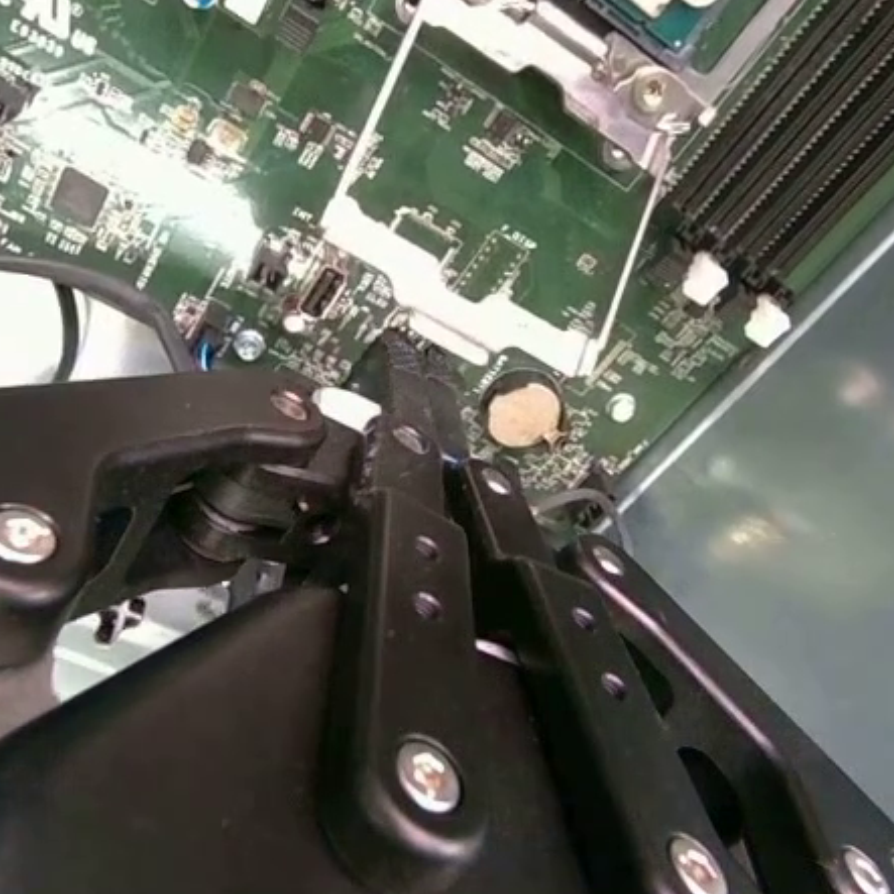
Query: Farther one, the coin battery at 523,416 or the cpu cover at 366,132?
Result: the coin battery
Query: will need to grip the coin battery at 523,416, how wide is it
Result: 0.020 metres
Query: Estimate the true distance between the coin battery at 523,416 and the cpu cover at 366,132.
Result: 0.083 metres
